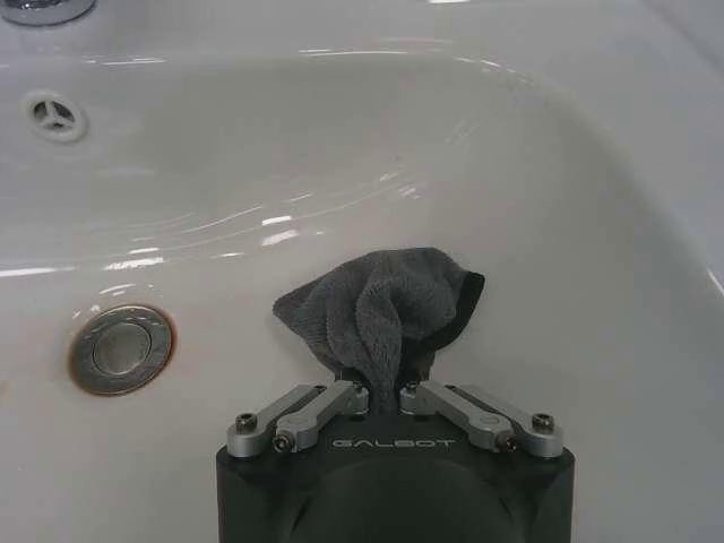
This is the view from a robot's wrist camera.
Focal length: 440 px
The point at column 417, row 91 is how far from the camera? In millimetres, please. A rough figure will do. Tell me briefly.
Close to 253 millimetres.
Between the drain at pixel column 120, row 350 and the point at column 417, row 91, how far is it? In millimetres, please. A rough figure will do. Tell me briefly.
Somewhere around 237 millimetres.
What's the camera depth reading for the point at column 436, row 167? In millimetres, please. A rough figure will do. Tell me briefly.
Roughly 274 millimetres.
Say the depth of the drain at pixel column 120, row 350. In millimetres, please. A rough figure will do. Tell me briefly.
Estimated at 270 millimetres.
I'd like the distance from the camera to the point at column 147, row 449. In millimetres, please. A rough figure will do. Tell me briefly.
Estimated at 245 millimetres.
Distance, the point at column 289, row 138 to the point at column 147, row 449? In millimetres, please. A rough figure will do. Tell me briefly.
Approximately 195 millimetres.
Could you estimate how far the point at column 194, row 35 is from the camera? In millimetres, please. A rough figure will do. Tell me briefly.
234 millimetres from the camera.
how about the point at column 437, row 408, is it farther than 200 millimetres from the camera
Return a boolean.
False
